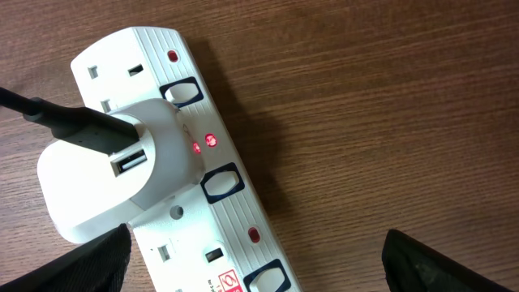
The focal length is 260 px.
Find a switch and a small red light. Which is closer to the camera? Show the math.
Switch: pixel (274, 280), depth ≈ 12.9 cm
Small red light: pixel (172, 53), depth ≈ 15.0 cm
Comparison: 12.9 < 15.0
Answer: switch
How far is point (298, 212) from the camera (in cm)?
15.1
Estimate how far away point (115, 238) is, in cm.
8.6
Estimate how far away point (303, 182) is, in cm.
15.3
